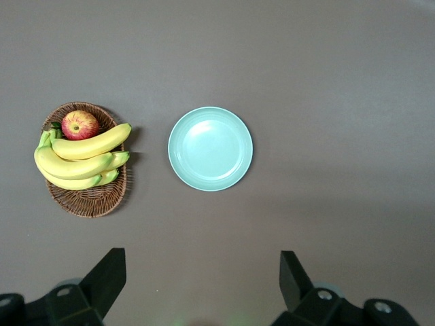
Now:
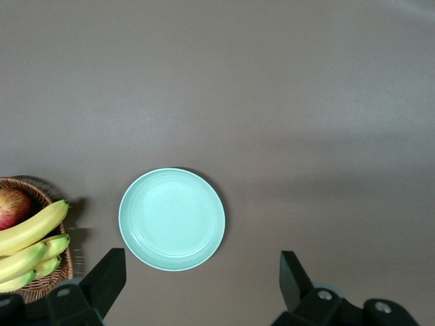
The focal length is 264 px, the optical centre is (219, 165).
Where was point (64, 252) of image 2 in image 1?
[122, 167]
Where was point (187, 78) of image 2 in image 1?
[234, 38]
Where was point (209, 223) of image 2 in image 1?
[238, 157]
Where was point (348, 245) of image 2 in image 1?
[346, 185]
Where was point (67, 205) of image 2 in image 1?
[131, 127]
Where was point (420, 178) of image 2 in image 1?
[408, 136]
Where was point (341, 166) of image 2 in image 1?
[347, 121]
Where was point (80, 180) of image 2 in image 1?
[138, 113]
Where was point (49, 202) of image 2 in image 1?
[116, 125]
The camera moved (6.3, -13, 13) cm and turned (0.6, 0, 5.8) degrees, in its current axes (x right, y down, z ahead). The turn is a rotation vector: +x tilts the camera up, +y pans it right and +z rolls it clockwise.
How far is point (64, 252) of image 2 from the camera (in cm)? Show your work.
Match in image 1: (122, 167)
Lens distortion: small
Corrected for the turn = (122, 167) rotated by (-0.6, 0, -5.8) degrees = (123, 180)
Shift in y = 180 - 252 = -72 px
Pixels from centre = 180 - 165 = 15 px
Depth = (focal length * move down - pixels from centre * move ahead) / shift = (264 * (-13) - 15 * 13) / (-72) = (-3432 - 195) / (-72) = -3627 / (-72) = 50.4 cm
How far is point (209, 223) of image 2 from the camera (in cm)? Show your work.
Match in image 1: (238, 157)
Lens distortion: small
Corrected for the turn = (238, 157) rotated by (-0.6, 0, -5.8) degrees = (237, 158)
Shift in y = 158 - 223 = -65 px
Pixels from centre = 158 - 165 = -7 px
Depth = (focal length * move down - pixels from centre * move ahead) / shift = (264 * (-13) - (-7) * 13) / (-65) = (-3432 - (-91)) / (-65) = -3341 / (-65) = 51.4 cm
